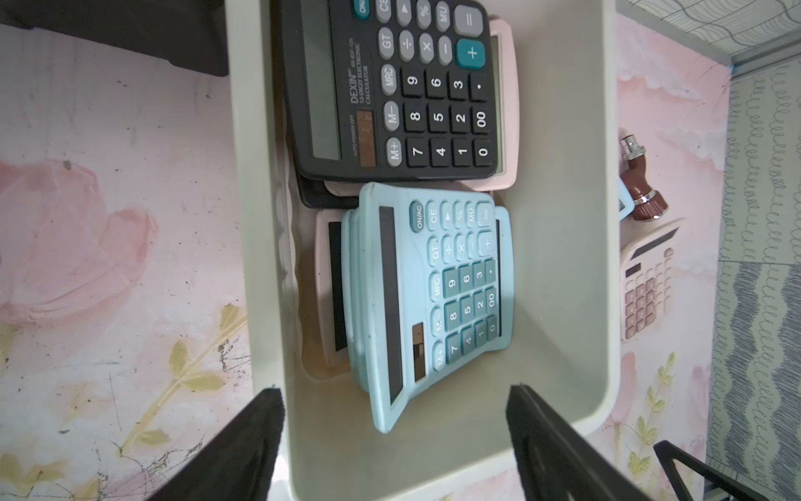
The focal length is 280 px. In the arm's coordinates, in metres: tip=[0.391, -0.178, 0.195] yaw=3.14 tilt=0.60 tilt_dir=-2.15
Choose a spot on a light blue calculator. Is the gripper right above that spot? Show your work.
Light blue calculator: pixel (426, 242)
Going straight down, the gripper lands at: (343, 328)
Offset right in the picture ~ 0.050 m
Offset up in the picture ~ 0.053 m
Picture right, in the arm's axes = (cos(yaw), sin(yaw)) = (cos(3.14), sin(3.14)) = (-1.000, 0.002)
Picture up, in the arm's axes = (-sin(yaw), cos(yaw)) = (-0.002, -1.000)
Move = offset right * picture right + offset up * picture up = 0.050 * (-1.000, 0.002) + 0.053 * (-0.002, -1.000) = (-0.050, -0.053) m
New position = tip + move = (0.391, -0.178) + (-0.050, -0.053) = (0.341, -0.231) m
Length of the move = sqrt((-0.050)**2 + (-0.053)**2) = 0.073 m
Lined up (within 0.02 m)? 0.073 >= 0.02, so no
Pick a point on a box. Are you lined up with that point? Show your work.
Box: pixel (446, 446)
Going straight down, the gripper lands at: (343, 328)
Offset right in the picture ~ 0.047 m
Offset up in the picture ~ -0.053 m
Picture right, in the arm's axes = (cos(yaw), sin(yaw)) = (cos(3.14), sin(3.14)) = (-1.000, 0.002)
Picture up, in the arm's axes = (-sin(yaw), cos(yaw)) = (-0.002, -1.000)
Move = offset right * picture right + offset up * picture up = 0.047 * (-1.000, 0.002) + (-0.053) * (-0.002, -1.000) = (-0.047, 0.053) m
New position = tip + move = (0.391, -0.178) + (-0.047, 0.053) = (0.344, -0.125) m
Length of the move = sqrt((-0.047)**2 + 0.053**2) = 0.071 m
Lined up (within 0.02 m)? 0.071 >= 0.02, so no
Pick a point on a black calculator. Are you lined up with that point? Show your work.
Black calculator: pixel (390, 82)
Going straight down, the gripper lands at: (343, 328)
Offset right in the picture ~ 0.025 m
Offset up in the picture ~ 0.147 m
Picture right, in the arm's axes = (cos(yaw), sin(yaw)) = (cos(3.14), sin(3.14)) = (-1.000, 0.002)
Picture up, in the arm's axes = (-sin(yaw), cos(yaw)) = (-0.002, -1.000)
Move = offset right * picture right + offset up * picture up = 0.025 * (-1.000, 0.002) + 0.147 * (-0.002, -1.000) = (-0.025, -0.147) m
New position = tip + move = (0.391, -0.178) + (-0.025, -0.147) = (0.366, -0.325) m
Length of the move = sqrt((-0.025)**2 + (-0.147)**2) = 0.149 m
Lined up (within 0.02 m)? 0.149 >= 0.02, so no
